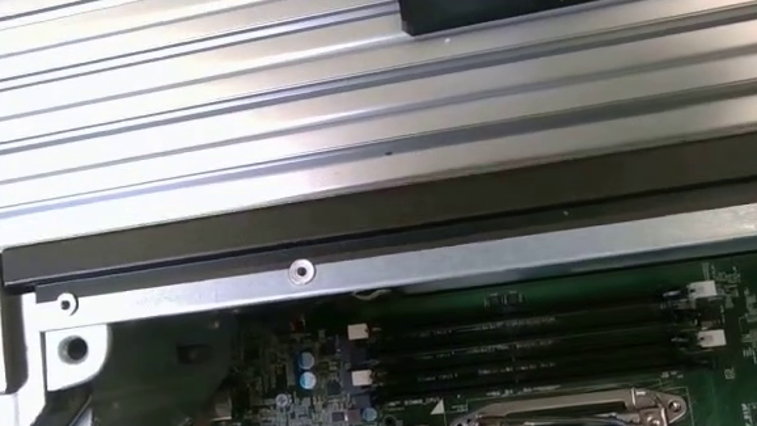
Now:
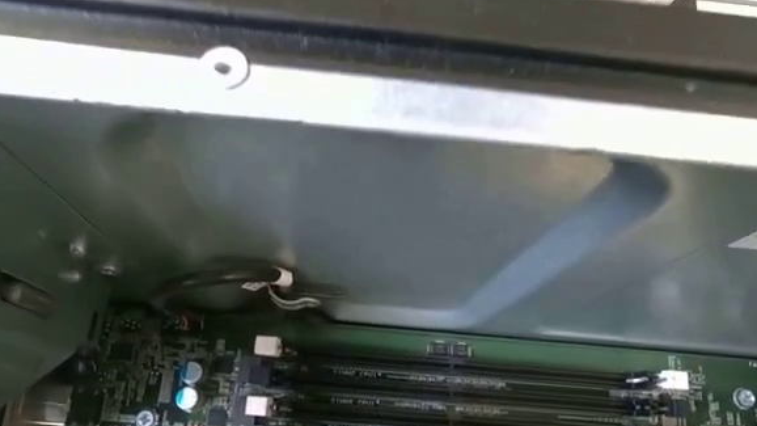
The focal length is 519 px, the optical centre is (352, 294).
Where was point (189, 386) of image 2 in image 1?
[307, 370]
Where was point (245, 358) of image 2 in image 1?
[343, 341]
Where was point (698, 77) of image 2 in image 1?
[568, 206]
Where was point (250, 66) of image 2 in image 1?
[315, 266]
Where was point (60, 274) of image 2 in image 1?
[207, 326]
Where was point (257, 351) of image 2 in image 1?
[350, 337]
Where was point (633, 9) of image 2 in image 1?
[521, 174]
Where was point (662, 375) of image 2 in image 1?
[691, 287]
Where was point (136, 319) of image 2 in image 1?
[256, 327]
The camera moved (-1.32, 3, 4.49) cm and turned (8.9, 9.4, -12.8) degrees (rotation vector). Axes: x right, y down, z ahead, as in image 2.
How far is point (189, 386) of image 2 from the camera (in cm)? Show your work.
Match in image 1: (307, 370)
Lens distortion: small
Without the rotation = (307, 370) rotated by (-8.9, -9.4, 12.8) degrees = (190, 435)
Parallax in y = 435 - 386 = 49 px
Pixels from centre = 435 - 294 = 141 px
Depth = (focal length × move down - pixels from centre × move ahead) / parallax = (519 × 3 - 141 × 4.49) / 49 = (1557 - 633.09) / 49 = 923.91 / 49 = 18.9 cm
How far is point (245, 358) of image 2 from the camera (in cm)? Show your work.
Match in image 1: (343, 341)
Lens distortion: small
Without the rotation = (343, 341) rotated by (-8.9, -9.4, 12.8) degrees = (236, 412)
Parallax in y = 412 - 358 = 54 px
Pixels from centre = 412 - 294 = 118 px
Depth = (focal length × move down - pixels from centre × move ahead) / parallax = (519 × 3 - 118 × 4.49) / 54 = (1557 - 529.82) / 54 = 1027.18 / 54 = 19.0 cm
